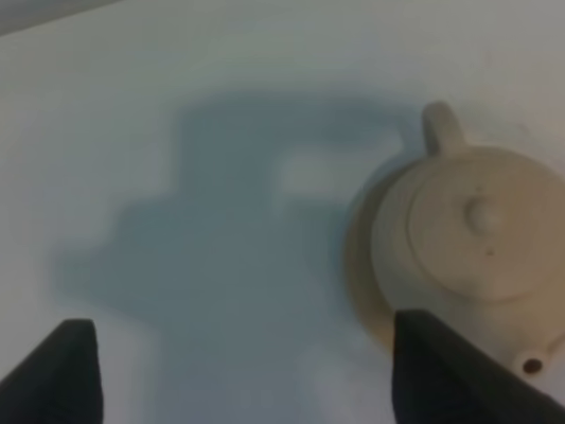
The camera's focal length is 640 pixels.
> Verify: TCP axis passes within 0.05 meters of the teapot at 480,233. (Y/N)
N
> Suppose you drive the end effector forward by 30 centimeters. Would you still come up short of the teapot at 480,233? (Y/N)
N
